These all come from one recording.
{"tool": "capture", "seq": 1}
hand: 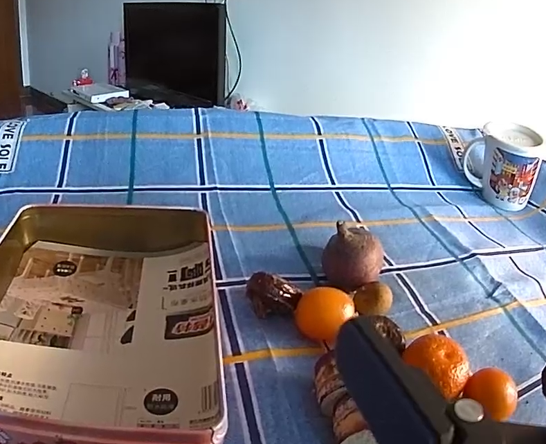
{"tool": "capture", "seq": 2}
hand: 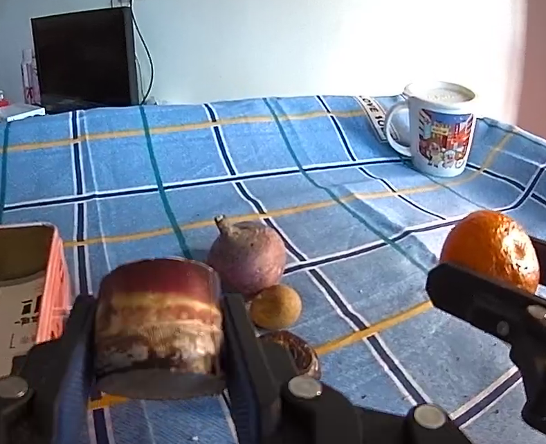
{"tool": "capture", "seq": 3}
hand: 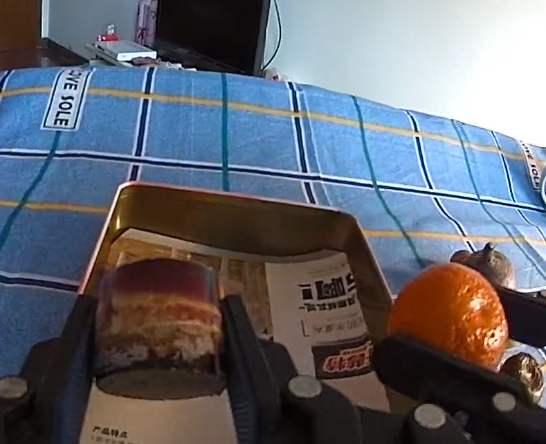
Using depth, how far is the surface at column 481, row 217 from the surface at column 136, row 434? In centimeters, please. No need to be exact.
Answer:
41
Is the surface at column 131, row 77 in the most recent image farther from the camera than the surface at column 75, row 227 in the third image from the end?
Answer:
yep
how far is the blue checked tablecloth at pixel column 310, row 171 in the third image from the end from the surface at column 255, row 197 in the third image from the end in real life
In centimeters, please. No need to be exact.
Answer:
9
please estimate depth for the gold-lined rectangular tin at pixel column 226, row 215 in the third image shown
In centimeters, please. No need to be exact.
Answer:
26
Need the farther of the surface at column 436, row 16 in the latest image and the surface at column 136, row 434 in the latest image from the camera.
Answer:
surface at column 436, row 16 in the latest image
